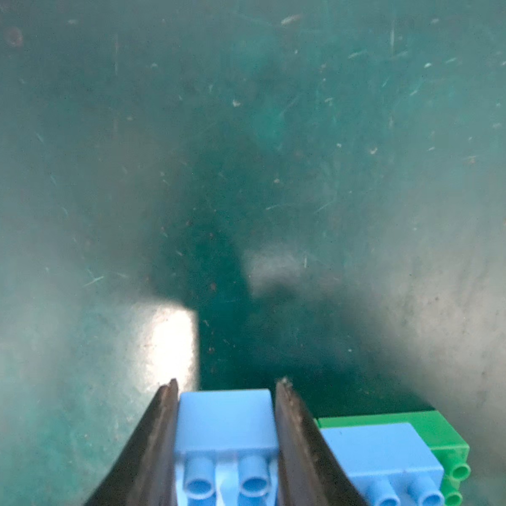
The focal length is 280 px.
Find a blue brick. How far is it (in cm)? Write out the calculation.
Location: (225, 447)
Endpoints: (174, 447), (278, 447)
Size in pixels = 278 - 174 = 104 px
Real size ~ 3.0 cm
Distance from the camera = focal length * real size / size in pixels = 280 * 3.0 / 104 = 8.1 cm
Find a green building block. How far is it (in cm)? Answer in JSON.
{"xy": [442, 438], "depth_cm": 12.7}
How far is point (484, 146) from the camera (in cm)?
11.2
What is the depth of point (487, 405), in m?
0.148
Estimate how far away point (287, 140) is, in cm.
10.6
